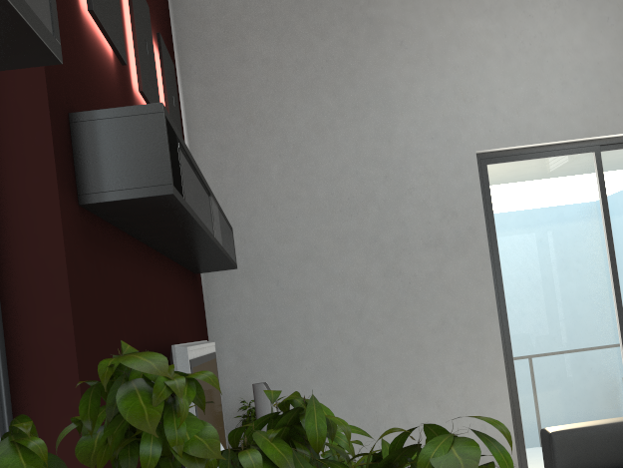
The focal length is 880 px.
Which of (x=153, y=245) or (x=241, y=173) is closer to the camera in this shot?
(x=153, y=245)

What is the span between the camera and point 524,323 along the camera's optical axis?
6.95 meters

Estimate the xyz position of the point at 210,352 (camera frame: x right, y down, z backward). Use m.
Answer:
(-0.54, 0.63, -4.70)

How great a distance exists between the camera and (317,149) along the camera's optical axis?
6.95 m

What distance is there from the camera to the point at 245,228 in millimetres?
6872

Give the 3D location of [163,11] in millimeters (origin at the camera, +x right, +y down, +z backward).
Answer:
(-1080, -1623, -6572)

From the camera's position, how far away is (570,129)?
7.02 metres

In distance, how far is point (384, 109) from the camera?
700 cm

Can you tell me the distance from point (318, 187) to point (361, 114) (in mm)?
667

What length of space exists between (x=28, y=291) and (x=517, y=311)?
505cm

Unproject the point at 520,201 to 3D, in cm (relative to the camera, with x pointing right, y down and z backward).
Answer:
(167, -26, -705)

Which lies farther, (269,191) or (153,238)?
(269,191)

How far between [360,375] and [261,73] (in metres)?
2.48

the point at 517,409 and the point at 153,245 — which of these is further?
the point at 517,409

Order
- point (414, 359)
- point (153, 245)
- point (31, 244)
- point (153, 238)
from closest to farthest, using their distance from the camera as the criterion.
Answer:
point (31, 244)
point (153, 238)
point (153, 245)
point (414, 359)

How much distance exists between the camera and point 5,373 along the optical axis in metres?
2.52

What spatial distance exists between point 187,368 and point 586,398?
14.1 ft

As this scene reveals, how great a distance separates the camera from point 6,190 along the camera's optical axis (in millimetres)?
2597

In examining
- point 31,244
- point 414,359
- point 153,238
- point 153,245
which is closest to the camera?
point 31,244

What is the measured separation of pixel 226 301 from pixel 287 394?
854 millimetres

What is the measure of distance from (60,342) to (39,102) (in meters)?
0.71

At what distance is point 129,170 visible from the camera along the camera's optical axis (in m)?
2.86

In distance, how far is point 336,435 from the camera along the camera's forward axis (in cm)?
101
